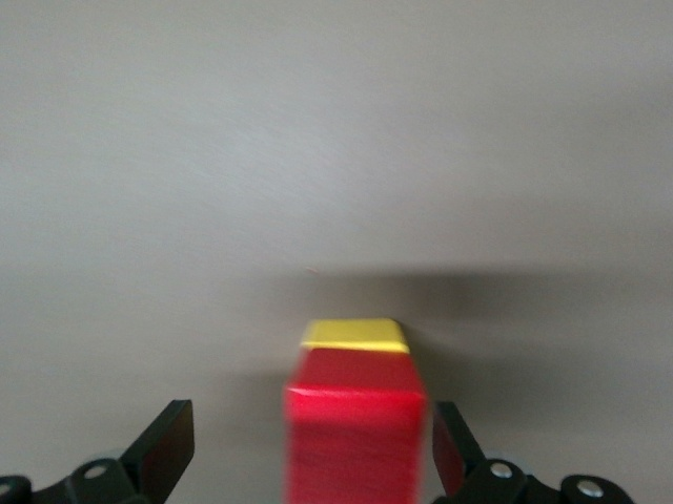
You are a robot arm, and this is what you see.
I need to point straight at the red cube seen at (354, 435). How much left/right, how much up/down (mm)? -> 16 to the right, then 4 down
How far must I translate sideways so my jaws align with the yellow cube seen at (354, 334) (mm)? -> 18 to the right
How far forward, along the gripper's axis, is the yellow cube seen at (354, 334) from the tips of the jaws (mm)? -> 53
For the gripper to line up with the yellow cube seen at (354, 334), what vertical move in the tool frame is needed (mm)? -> 16 up
